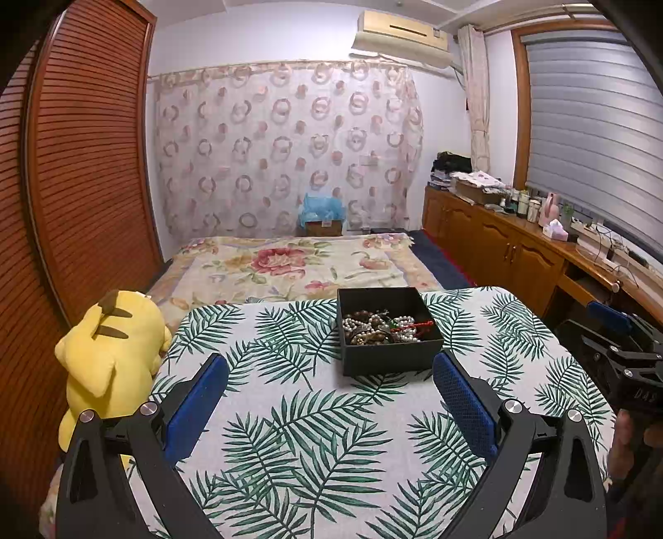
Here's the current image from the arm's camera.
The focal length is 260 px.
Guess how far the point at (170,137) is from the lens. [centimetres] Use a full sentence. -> The point at (170,137) lies at roughly 154.7 cm from the camera.
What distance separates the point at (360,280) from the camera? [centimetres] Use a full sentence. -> The point at (360,280) sits 109.2 cm from the camera.
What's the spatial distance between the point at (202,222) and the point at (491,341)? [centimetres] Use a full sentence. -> The distance of the point at (202,222) from the point at (491,341) is about 222.0 cm.
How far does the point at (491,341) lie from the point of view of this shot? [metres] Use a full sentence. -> The camera is separated from the point at (491,341) by 0.360 m.
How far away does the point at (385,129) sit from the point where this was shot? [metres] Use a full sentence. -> The point at (385,129) has a depth from the camera of 1.858 m.
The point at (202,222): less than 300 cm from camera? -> Yes
